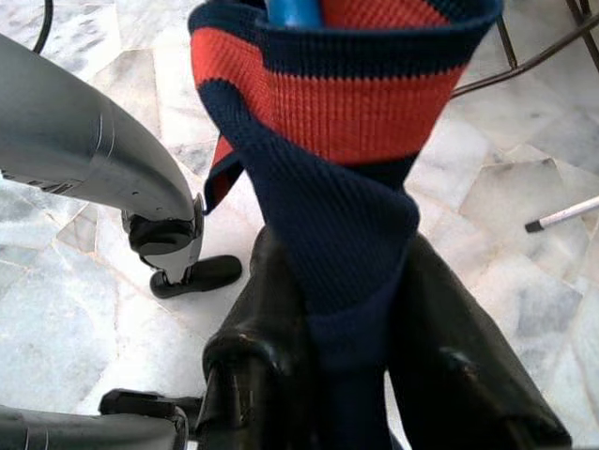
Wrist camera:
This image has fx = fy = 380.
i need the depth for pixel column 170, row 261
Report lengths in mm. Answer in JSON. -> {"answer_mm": 521}
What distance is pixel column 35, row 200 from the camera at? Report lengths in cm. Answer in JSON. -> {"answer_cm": 87.8}
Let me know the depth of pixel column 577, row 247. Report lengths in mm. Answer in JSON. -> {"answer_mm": 901}
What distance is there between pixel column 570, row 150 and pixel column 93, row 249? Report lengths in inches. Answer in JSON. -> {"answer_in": 48.4}
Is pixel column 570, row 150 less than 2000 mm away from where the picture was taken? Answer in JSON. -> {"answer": true}
